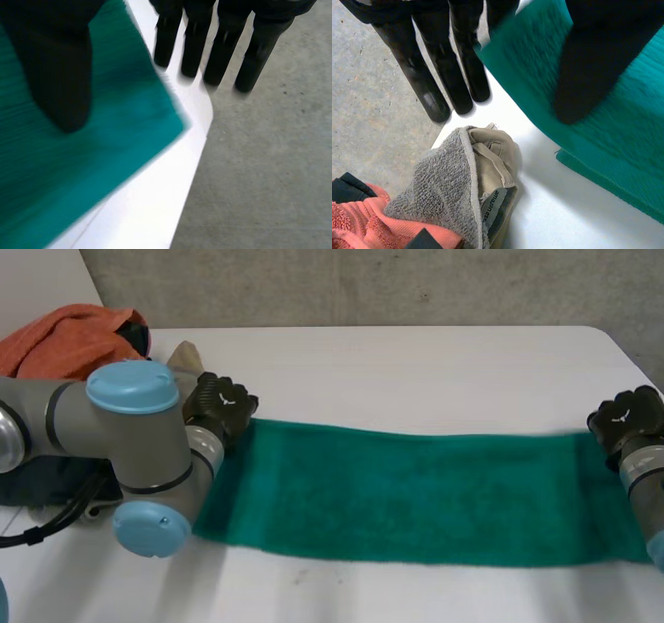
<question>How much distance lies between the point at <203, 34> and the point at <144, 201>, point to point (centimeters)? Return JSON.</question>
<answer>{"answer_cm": 19.6}</answer>
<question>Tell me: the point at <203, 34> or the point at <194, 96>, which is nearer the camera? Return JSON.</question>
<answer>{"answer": "point at <203, 34>"}</answer>
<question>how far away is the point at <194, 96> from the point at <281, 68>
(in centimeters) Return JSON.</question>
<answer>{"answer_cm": 25.9}</answer>
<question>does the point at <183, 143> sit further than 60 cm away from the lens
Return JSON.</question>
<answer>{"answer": false}</answer>
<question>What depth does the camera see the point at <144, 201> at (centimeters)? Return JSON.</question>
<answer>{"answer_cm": 24.7}</answer>
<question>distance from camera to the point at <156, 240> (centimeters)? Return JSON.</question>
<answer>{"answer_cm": 25.3}</answer>
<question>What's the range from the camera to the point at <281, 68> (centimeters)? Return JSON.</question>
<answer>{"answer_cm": 54.7}</answer>
